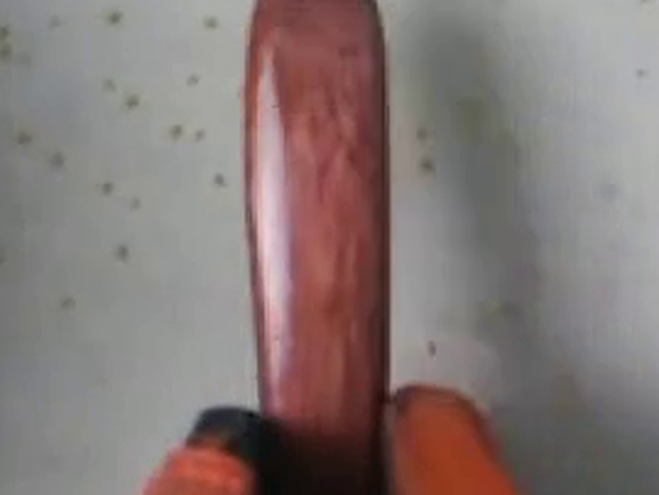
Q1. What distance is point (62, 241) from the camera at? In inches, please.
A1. 5.7 in

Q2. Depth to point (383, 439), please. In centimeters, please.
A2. 10.9 cm

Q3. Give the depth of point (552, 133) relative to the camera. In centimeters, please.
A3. 13.5 cm

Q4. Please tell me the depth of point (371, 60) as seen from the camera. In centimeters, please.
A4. 10.2 cm

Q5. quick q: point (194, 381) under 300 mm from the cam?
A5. yes

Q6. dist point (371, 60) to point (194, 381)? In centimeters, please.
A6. 5.6 cm

